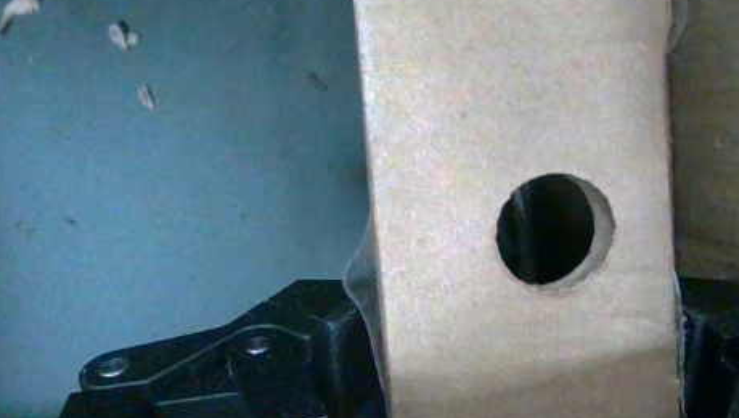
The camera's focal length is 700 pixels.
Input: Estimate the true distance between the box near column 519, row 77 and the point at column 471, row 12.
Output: Close to 13 millimeters.
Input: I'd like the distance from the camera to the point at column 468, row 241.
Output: Looks like 114 millimeters.
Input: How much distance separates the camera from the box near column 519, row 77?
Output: 112 millimeters from the camera.
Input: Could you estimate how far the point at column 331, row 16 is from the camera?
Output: Maybe 264 millimeters.
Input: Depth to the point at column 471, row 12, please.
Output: The camera is 111 millimeters from the point at column 471, row 12.
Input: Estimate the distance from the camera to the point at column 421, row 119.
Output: 112 millimeters, roughly.
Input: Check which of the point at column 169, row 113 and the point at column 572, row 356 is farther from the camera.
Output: The farther one is the point at column 169, row 113.
